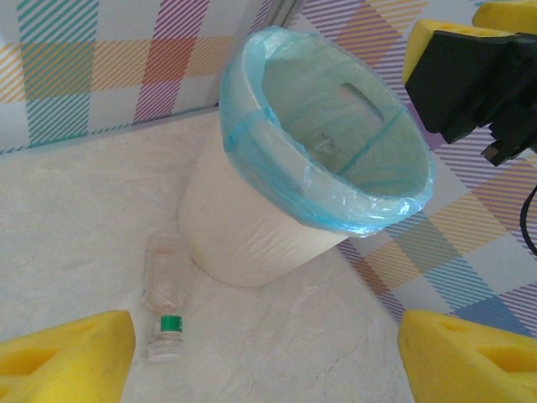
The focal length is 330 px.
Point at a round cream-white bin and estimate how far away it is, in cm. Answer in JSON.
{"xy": [303, 170], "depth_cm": 28.7}
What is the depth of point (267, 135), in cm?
29.1
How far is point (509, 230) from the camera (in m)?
0.522
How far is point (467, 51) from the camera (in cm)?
16.8
